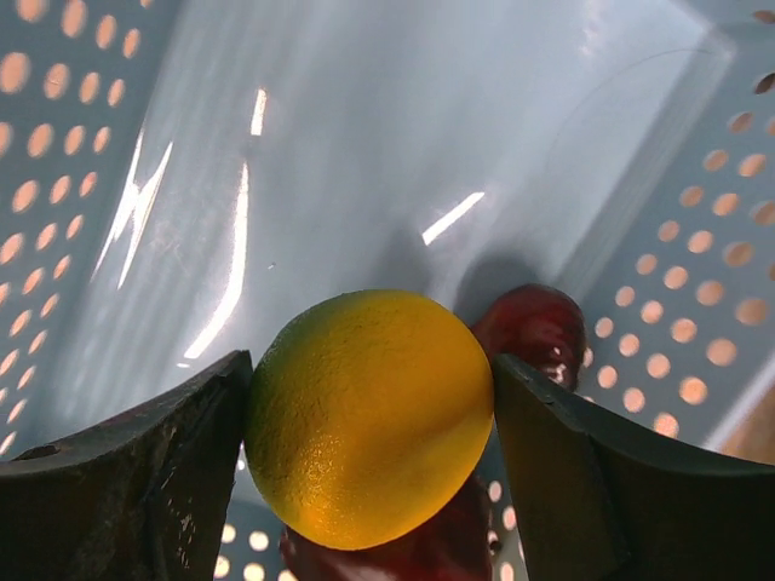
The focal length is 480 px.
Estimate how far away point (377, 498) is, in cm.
11.5
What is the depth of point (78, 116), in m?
0.126
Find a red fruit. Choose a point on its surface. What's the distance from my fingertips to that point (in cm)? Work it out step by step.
Where the fingertips would meet: pixel (375, 358), depth: about 14.9 cm
Red fruit: pixel (534, 323), depth: about 17.0 cm
Forward = object depth - fingertip depth = 17.0 - 14.9 = 2.1 cm
Right of the fingertips: about 5.7 cm
Down from the fingertips: about -1.0 cm
Distance = sqrt(forward^2 + right^2 + down^2) = sqrt(2.1^2 + 5.7^2 + (-1.0)^2) = 6.2 cm
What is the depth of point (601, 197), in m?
0.196
